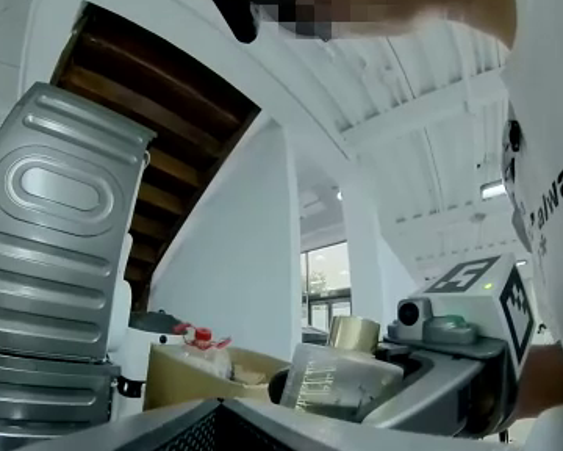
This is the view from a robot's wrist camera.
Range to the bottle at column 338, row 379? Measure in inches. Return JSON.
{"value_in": 4.0}
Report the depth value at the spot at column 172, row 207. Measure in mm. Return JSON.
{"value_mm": 1767}
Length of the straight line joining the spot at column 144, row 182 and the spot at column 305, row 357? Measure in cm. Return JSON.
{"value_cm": 185.7}
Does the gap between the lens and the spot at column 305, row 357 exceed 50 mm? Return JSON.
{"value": true}
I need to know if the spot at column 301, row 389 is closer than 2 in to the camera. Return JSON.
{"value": false}
